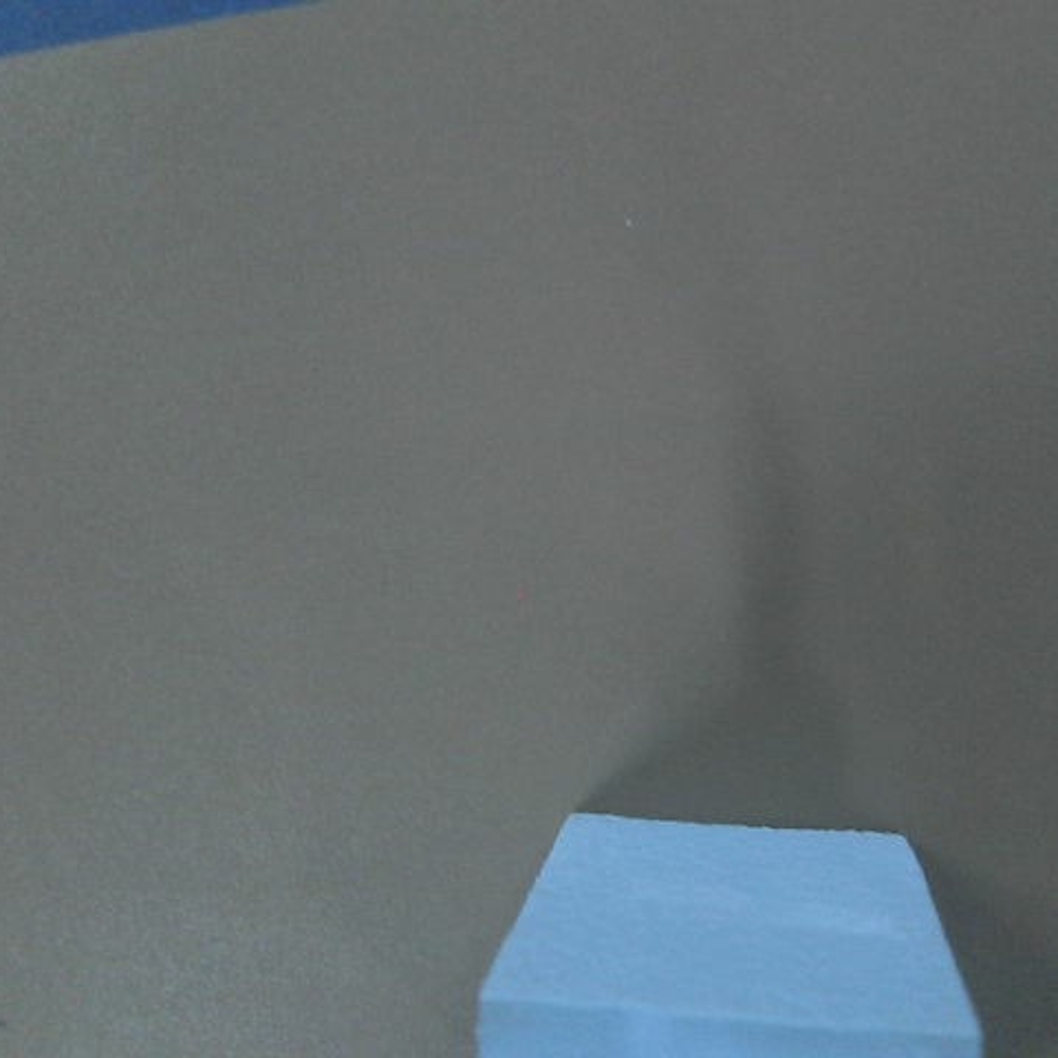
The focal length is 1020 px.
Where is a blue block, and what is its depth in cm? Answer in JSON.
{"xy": [666, 937], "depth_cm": 13.9}
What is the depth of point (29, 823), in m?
0.197
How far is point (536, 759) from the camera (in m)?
0.185
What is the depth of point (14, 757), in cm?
19.6
